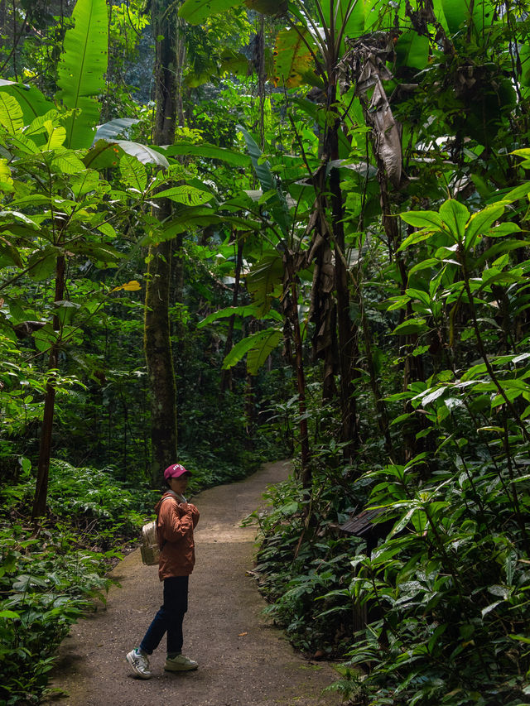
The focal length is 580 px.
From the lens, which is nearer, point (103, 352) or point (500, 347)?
point (500, 347)

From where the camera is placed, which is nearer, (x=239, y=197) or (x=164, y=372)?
(x=239, y=197)

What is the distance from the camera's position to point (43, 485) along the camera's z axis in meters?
4.76

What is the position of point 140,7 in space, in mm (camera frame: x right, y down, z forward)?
(-2291, -6363, 10625)

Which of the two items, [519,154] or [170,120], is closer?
[519,154]

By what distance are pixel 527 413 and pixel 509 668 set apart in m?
1.13

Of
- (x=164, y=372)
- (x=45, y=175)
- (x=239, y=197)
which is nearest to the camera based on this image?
(x=45, y=175)

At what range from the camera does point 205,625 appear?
201 inches

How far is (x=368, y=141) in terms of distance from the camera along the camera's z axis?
508cm

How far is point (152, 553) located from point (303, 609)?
133 cm

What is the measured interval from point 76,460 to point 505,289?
8018 millimetres

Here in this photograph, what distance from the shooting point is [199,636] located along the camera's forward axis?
487 centimetres

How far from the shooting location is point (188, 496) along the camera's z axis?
35.4 feet

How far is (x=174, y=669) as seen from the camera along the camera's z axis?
4.19 m

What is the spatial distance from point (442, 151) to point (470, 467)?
10.8 ft

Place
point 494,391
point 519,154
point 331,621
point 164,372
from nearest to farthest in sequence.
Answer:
point 519,154
point 494,391
point 331,621
point 164,372

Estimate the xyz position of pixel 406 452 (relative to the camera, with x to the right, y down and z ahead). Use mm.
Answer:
(1044, 735, 4273)

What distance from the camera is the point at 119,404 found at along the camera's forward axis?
1127 cm

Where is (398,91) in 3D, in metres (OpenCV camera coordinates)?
(1.19, -2.33, 5.16)

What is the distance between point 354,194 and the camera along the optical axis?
6.00 m

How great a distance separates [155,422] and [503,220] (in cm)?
662

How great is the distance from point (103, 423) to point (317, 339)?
6291 millimetres

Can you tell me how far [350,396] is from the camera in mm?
4988
